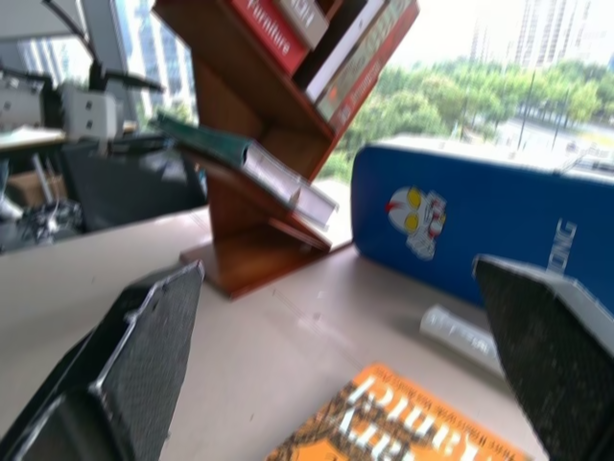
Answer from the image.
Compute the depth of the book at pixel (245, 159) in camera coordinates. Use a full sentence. The range from the camera to the book at pixel (245, 159) is 33.4cm.
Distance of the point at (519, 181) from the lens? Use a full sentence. In camera coordinates, the point at (519, 181) has a depth of 35.1cm.
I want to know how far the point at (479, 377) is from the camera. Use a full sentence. The range from the camera to the point at (479, 377) is 32.7cm.
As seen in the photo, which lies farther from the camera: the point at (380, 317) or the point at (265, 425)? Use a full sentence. Out of the point at (380, 317) and the point at (265, 425), the one further from the camera is the point at (380, 317).
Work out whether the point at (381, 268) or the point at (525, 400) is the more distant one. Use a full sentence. Between the point at (381, 268) and the point at (525, 400), the object deeper in the scene is the point at (381, 268).
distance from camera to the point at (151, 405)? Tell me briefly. Measured from the camera, the point at (151, 405) is 6.8cm away.
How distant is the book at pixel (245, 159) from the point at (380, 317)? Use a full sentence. As the crow flies, the point at (380, 317) to the book at pixel (245, 159) is 22.2cm.
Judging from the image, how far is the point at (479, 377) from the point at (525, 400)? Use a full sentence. The point at (525, 400) lies at a distance from the point at (479, 377) of about 28.9cm.
